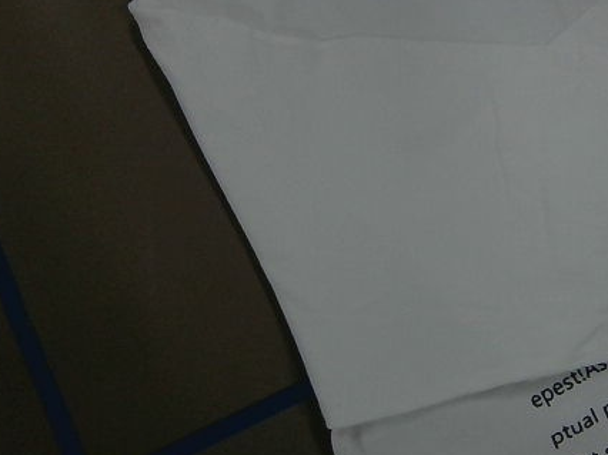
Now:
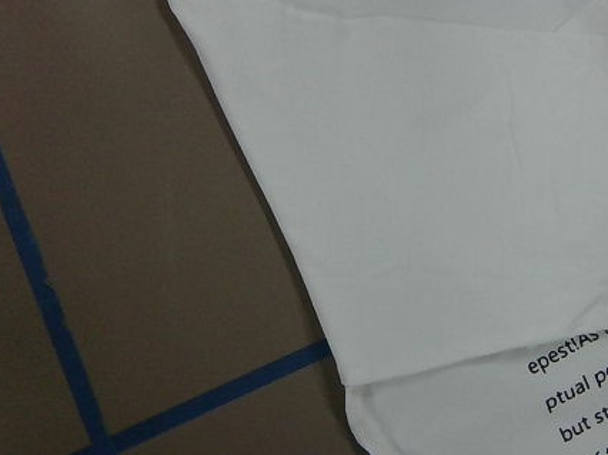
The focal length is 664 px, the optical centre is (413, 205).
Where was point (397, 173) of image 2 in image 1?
[385, 198]
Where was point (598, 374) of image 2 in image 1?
[607, 406]
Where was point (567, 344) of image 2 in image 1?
[572, 375]
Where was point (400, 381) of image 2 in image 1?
[392, 421]
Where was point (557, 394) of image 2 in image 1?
[563, 429]
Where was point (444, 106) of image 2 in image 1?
[433, 125]
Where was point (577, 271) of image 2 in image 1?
[580, 296]
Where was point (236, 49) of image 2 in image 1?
[213, 75]
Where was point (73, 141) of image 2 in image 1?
[46, 177]
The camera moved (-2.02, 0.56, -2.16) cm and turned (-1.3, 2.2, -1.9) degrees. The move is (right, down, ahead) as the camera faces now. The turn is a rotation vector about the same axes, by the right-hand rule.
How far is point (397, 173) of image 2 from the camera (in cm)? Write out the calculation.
In image 1: (385, 198)
Lens distortion: small
With the camera's turn undone = (385, 198) rotated by (1.3, -2.2, 1.9) degrees = (360, 182)
Shift in x = 360 - 397 = -37 px
Pixels from centre = 360 - 413 = -53 px
Depth = (focal length * move right - pixels from centre * move ahead) / shift = (664 * (-2.02) - (-53) * (-2.16)) / (-37) = (-1341.28 - 114.48) / (-37) = -1455.76 / (-37) = 39.3 cm
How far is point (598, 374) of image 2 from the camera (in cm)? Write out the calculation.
In image 1: (607, 406)
Lens distortion: small
With the camera's turn undone = (607, 406) rotated by (1.3, -2.2, 1.9) degrees = (572, 393)
Shift in x = 572 - 598 = -26 px
Pixels from centre = 572 - 413 = 159 px
Depth = (focal length * move right - pixels from centre * move ahead) / shift = (664 * (-2.02) - 159 * (-2.16)) / (-26) = (-1341.28 - (-343.44)) / (-26) = -997.84 / (-26) = 38.4 cm
